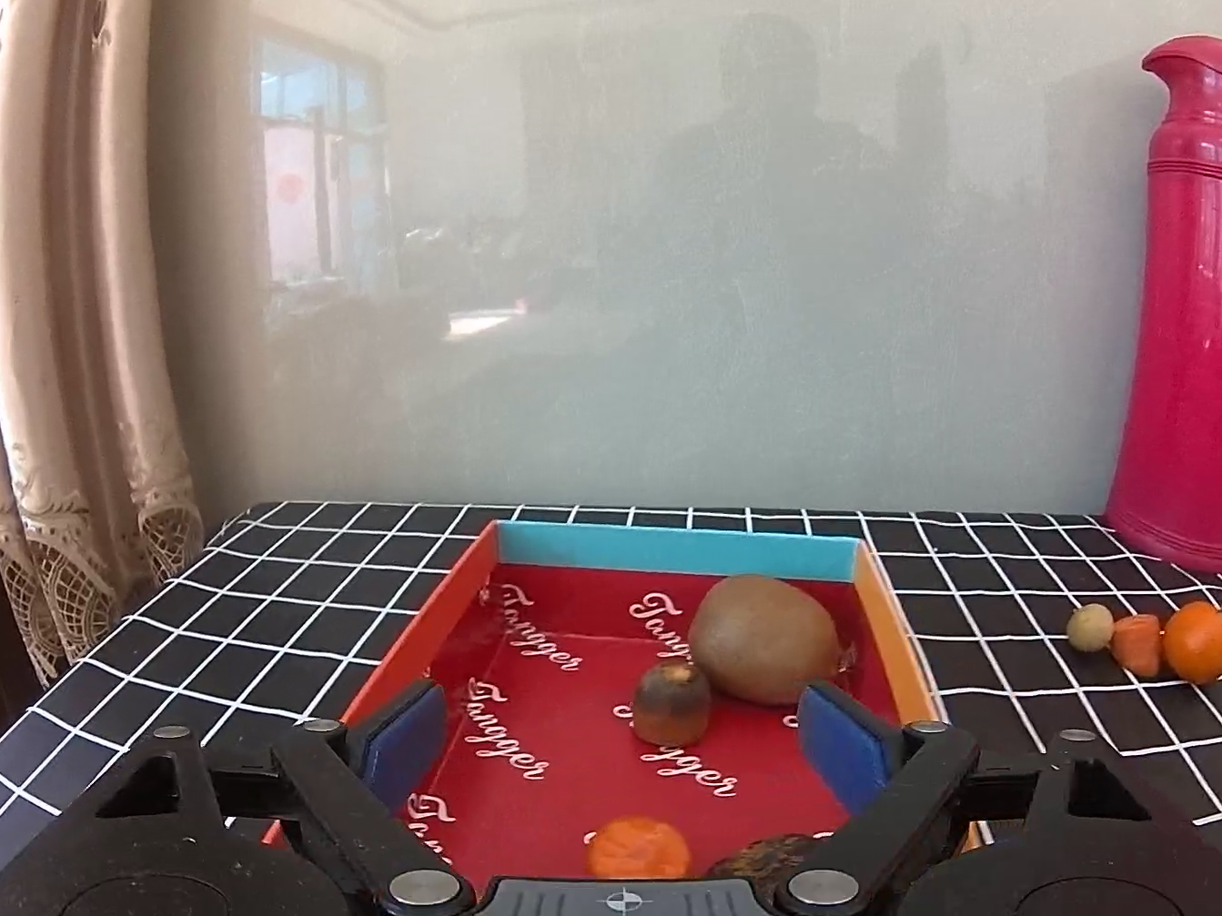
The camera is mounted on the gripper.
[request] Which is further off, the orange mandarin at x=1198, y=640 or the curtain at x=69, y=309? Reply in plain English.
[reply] My answer is the curtain.
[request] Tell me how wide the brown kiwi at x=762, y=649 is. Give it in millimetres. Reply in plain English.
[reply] Around 63 mm, I'd say.
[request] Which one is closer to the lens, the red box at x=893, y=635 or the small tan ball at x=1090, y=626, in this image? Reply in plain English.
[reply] It looks like the red box is nearer.
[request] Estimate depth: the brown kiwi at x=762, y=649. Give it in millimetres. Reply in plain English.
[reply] Roughly 257 mm from the viewpoint.
